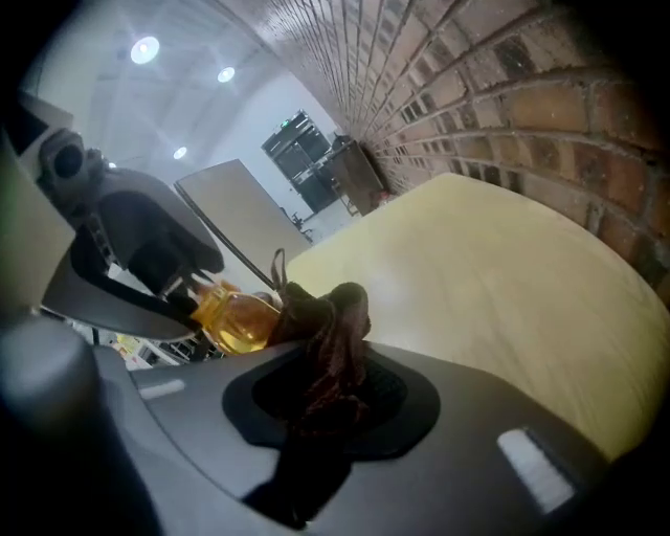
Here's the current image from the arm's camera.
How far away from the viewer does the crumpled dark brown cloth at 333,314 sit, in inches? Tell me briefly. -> The crumpled dark brown cloth at 333,314 sits 3.8 inches from the camera.
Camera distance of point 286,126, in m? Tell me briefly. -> The camera is separated from point 286,126 by 3.945 meters.
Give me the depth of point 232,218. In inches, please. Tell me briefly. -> Point 232,218 is at a depth of 55.9 inches.
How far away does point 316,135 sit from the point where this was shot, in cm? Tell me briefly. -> Seen from the camera, point 316,135 lies at a depth of 413.8 centimeters.
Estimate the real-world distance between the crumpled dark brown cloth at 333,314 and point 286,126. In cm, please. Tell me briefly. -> The distance separating the crumpled dark brown cloth at 333,314 and point 286,126 is roughly 596.2 centimeters.
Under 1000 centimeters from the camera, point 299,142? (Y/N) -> Y
